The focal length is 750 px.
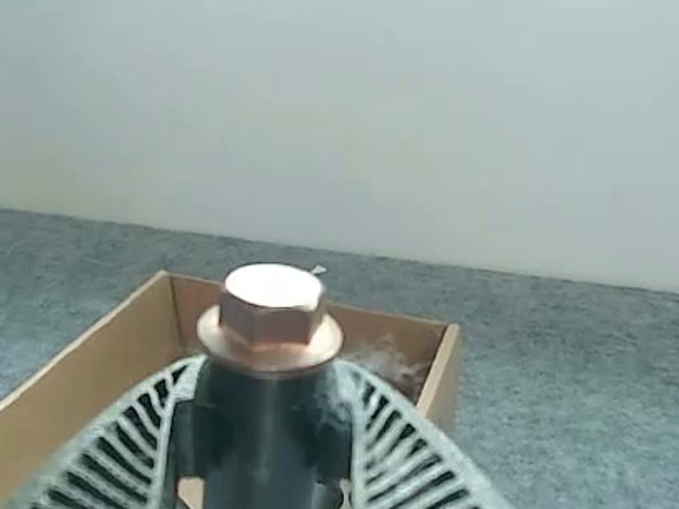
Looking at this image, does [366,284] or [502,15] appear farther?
[366,284]

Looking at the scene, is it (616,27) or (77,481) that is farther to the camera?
(616,27)

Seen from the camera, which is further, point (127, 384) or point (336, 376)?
point (127, 384)

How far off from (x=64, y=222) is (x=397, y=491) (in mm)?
519

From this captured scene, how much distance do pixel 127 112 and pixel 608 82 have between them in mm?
310

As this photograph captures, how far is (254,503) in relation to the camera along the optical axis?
0.119 meters

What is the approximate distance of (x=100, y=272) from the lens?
491mm

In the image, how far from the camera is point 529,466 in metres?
0.324

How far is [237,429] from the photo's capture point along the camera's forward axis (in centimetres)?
11.4

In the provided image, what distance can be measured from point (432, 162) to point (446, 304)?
8.8cm

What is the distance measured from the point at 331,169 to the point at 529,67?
0.138 metres

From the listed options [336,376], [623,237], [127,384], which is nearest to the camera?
[336,376]

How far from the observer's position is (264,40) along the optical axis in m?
0.461

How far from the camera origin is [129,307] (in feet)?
1.134

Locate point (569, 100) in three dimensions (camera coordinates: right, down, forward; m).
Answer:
(0.128, -0.086, 0.423)

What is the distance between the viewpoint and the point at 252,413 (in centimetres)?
11.2

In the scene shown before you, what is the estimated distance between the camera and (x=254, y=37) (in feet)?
1.516

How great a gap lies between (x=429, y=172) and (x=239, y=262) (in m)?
0.139

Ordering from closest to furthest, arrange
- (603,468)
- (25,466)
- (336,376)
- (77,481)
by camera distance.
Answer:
1. (77,481)
2. (336,376)
3. (25,466)
4. (603,468)

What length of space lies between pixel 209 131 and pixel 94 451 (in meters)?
0.422

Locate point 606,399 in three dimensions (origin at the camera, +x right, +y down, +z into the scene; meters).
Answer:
(0.126, 0.068, 0.364)

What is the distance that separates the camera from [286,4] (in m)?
0.447

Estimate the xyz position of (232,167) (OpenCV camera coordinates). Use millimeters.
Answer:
(-73, -59, 509)
